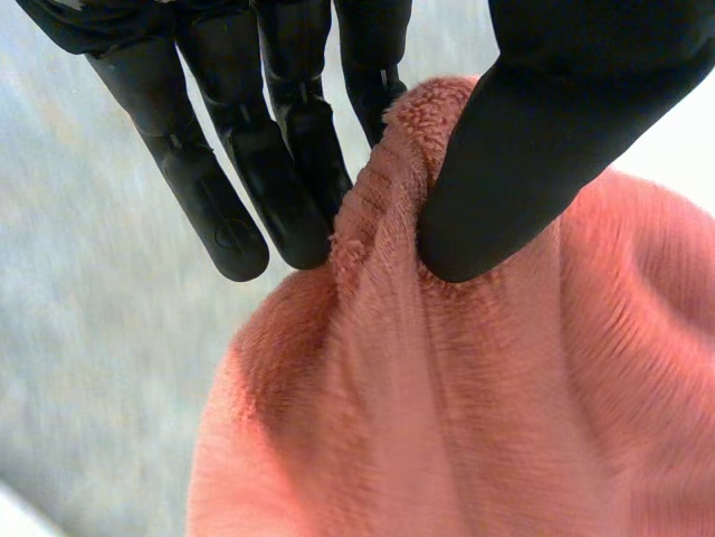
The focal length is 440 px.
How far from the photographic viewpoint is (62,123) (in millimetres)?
434

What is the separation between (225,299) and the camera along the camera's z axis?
0.474 metres

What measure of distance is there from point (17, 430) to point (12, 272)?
0.504 feet

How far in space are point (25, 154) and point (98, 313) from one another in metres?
0.170

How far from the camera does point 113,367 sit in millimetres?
445

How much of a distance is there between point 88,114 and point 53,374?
0.862ft

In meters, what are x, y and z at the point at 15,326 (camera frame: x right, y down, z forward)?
(-0.334, 0.052, 0.423)

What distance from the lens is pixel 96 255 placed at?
0.442 meters

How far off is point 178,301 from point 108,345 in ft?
0.261

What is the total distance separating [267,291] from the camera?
0.487 metres

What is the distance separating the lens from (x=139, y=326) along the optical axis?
0.452 metres

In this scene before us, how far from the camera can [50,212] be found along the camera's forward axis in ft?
1.415

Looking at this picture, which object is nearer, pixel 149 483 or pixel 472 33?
pixel 149 483

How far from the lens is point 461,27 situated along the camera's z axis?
553 mm

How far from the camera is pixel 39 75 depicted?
1.409 ft

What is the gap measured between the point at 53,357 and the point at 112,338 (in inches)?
2.21

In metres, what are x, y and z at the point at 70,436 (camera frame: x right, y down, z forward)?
(-0.288, 0.165, 0.435)

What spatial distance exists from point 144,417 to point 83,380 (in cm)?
7.1

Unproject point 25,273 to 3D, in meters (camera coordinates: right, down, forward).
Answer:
(-0.327, 0.001, 0.425)

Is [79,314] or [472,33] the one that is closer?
[79,314]
